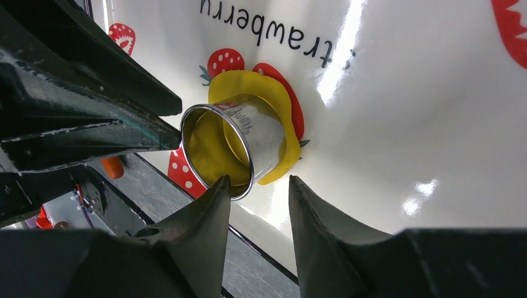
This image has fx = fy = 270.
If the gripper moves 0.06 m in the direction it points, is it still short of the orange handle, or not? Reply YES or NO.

YES

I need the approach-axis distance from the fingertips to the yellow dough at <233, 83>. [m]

0.064

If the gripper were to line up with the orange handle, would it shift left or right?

left

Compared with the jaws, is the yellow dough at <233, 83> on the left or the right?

left

